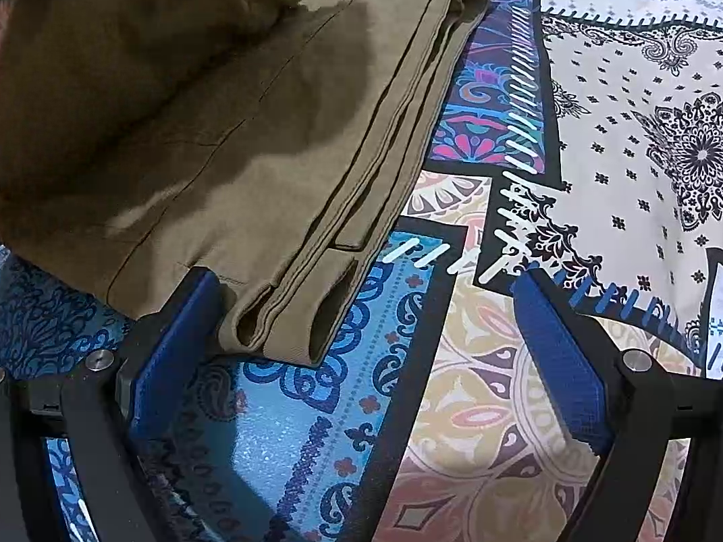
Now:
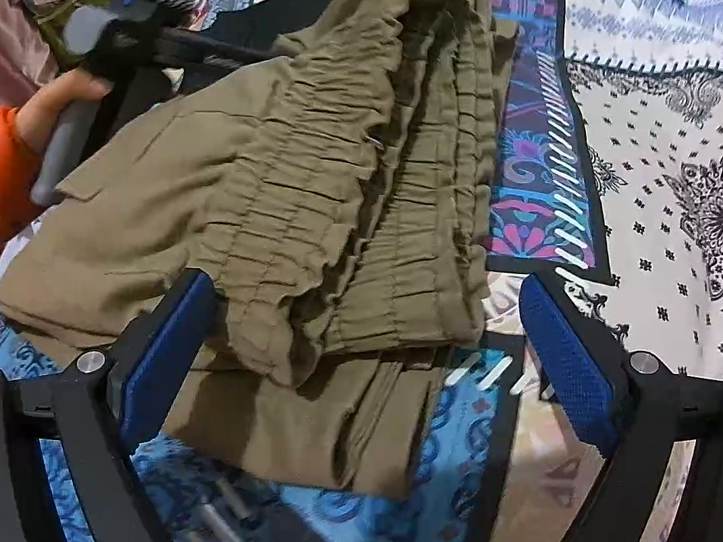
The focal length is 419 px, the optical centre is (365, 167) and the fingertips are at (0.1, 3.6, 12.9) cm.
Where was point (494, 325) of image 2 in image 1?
[436, 217]
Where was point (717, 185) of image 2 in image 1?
[691, 125]
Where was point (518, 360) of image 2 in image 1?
[457, 246]
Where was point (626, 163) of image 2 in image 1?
[592, 96]
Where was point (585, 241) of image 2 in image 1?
[537, 152]
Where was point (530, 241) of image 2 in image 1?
[481, 149]
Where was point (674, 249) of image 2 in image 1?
[637, 171]
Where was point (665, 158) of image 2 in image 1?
[637, 99]
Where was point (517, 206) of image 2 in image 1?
[470, 120]
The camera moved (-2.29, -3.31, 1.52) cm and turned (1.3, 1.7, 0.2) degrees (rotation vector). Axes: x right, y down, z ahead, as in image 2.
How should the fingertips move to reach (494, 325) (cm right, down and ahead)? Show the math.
In image 1: (436, 217)
Lens distortion: too large to triangulate
Estimated depth ≈ 12.9 cm
Right of the camera ≈ 4.3 cm
Down from the camera ≈ 5.3 cm
Offset = (right, down, depth) − fingertips = (4.3, 5.3, 12.9) − (0.1, 3.6, 12.9) = (4.2, 1.7, 0.0) cm
Between the fingers? maybe
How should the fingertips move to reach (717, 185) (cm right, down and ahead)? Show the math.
In image 1: (691, 125)
Lens distortion: too large to triangulate
Estimated depth ≈ 18.9 cm
Right of the camera ≈ 21.6 cm
Down from the camera ≈ 1.1 cm
Offset = (right, down, depth) − fingertips = (21.6, 1.1, 18.9) − (0.1, 3.6, 12.9) = (21.5, -2.5, 6.0) cm
Between the fingers? no
